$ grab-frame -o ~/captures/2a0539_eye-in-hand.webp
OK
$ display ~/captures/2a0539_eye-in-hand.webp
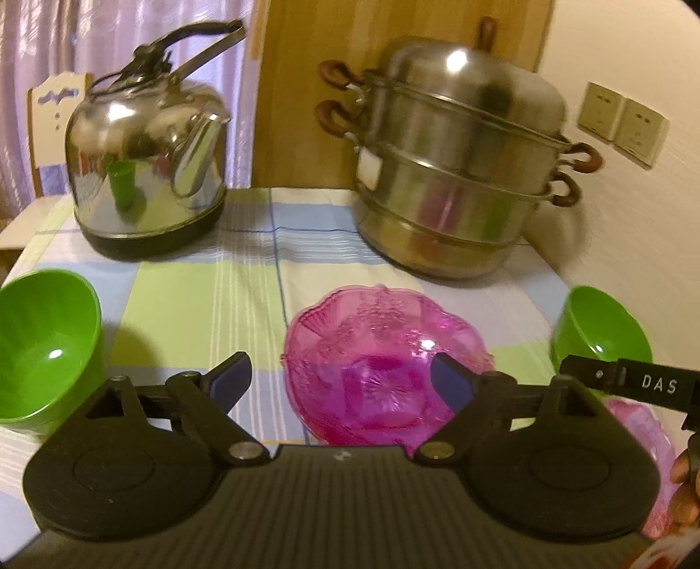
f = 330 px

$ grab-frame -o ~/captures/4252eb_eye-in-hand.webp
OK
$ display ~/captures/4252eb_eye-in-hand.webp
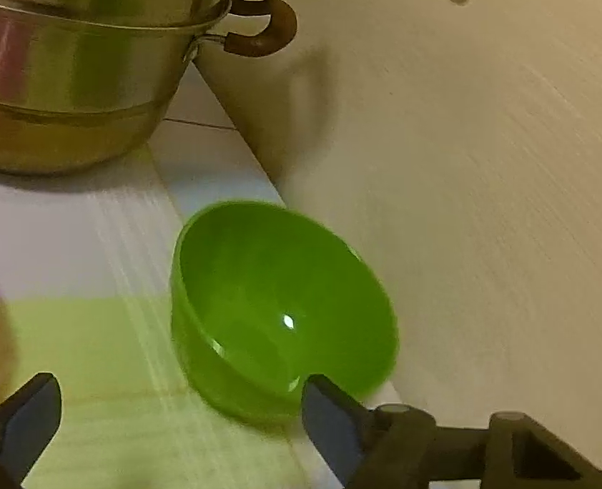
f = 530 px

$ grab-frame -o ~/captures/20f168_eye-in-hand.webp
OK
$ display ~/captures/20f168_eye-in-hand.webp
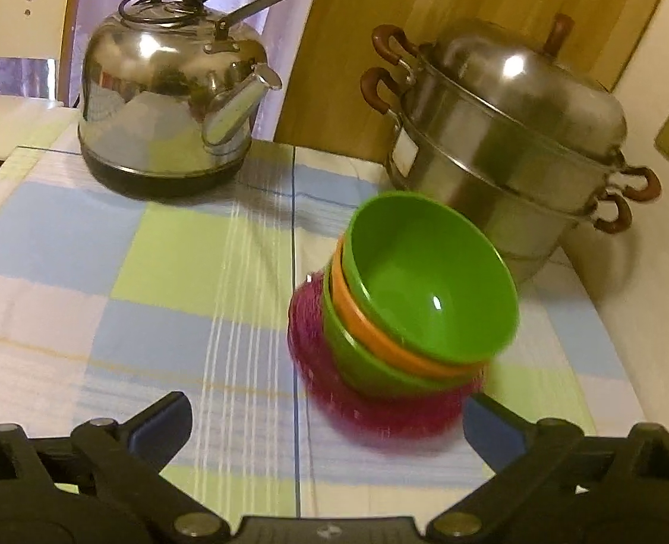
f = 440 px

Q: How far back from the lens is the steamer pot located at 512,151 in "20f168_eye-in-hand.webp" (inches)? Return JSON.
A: {"value_in": 16}
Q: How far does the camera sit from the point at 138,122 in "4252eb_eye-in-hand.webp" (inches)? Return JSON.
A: {"value_in": 15}
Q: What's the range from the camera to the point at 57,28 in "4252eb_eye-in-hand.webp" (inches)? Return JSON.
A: {"value_in": 11}
